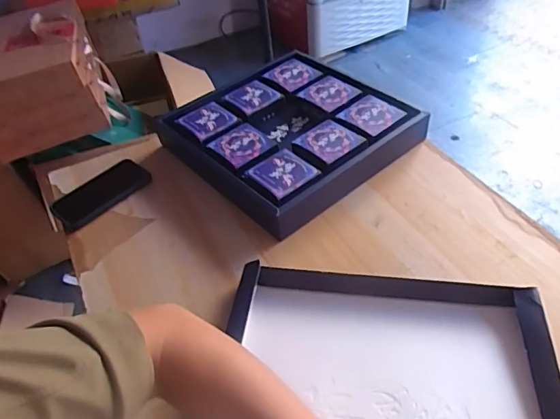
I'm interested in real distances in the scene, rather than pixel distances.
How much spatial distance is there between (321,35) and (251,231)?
7.159 ft

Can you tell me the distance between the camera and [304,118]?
894mm

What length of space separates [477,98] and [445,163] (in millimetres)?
1820

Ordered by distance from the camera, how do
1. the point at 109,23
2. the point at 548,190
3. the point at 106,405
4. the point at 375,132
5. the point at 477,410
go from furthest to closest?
the point at 109,23
the point at 548,190
the point at 375,132
the point at 477,410
the point at 106,405

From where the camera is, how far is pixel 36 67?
118.3cm

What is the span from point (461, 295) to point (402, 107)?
1.220 feet

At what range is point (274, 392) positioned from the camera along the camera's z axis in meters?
0.425

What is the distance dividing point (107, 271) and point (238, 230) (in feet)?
0.647

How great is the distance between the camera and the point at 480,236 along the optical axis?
70.1 centimetres

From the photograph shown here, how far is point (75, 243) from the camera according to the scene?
74.8 cm

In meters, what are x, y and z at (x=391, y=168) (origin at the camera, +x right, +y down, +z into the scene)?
(0.185, -0.069, 0.810)

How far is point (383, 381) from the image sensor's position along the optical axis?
21.70 inches

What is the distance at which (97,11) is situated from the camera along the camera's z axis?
1.967 meters

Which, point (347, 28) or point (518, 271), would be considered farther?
point (347, 28)

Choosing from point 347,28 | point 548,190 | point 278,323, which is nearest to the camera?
point 278,323

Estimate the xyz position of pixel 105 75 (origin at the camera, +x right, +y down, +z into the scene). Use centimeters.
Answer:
(-55.0, -42.4, 153.1)

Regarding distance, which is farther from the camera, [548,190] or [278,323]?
[548,190]

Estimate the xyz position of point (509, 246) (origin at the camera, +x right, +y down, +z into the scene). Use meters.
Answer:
(0.320, 0.052, 0.678)

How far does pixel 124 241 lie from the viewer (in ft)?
2.422

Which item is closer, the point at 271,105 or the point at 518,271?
the point at 518,271

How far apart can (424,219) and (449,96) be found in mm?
1913

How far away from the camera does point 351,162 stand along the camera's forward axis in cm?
75.7

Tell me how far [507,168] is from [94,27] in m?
1.926
